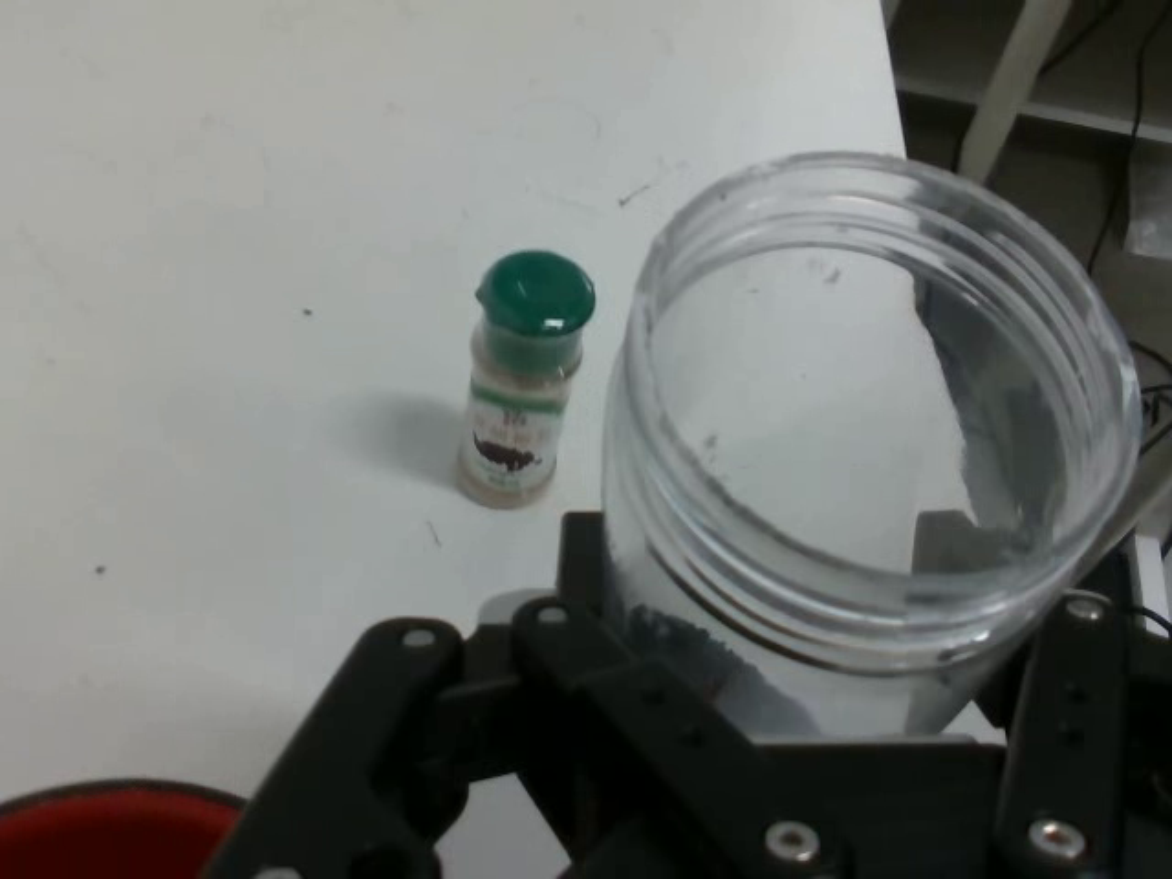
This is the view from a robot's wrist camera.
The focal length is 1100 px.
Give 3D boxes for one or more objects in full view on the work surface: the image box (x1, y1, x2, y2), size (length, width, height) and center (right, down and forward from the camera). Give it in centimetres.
- green-capped spice bottle: [460, 251, 595, 507], [3.6, 3.5, 10.3], [-2.2, -1.5, 38.9] cm

